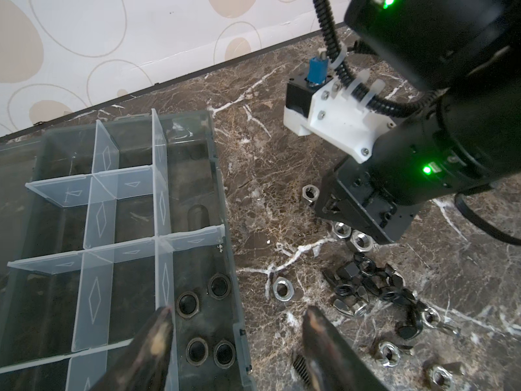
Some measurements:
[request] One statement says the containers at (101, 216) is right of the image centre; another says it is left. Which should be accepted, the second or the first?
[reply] the second
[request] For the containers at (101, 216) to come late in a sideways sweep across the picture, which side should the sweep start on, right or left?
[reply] right
